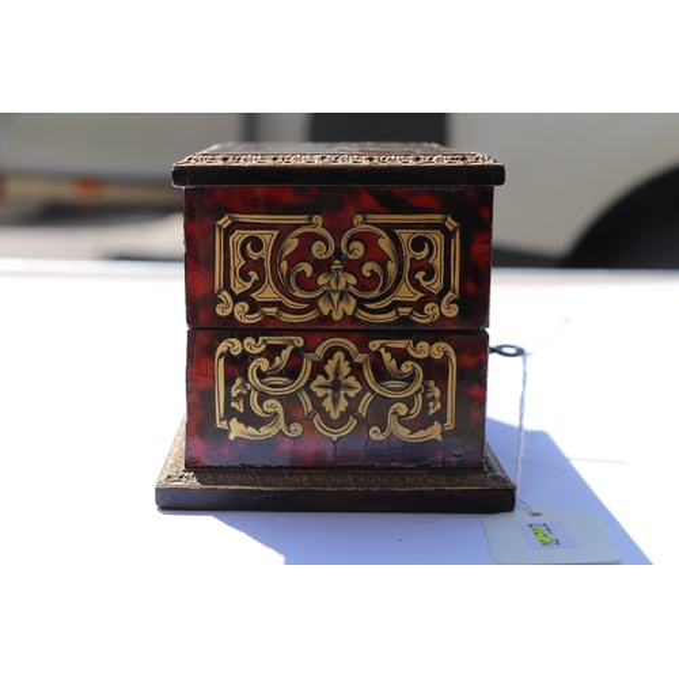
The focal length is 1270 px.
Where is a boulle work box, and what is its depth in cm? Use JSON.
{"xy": [336, 332], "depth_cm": 47.4}
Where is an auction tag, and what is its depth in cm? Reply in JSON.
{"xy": [549, 537], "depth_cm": 46.8}
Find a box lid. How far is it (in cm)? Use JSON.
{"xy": [336, 164], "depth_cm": 46.0}
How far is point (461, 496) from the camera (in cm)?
48.2
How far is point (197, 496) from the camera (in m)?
0.48
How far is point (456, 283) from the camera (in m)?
0.47
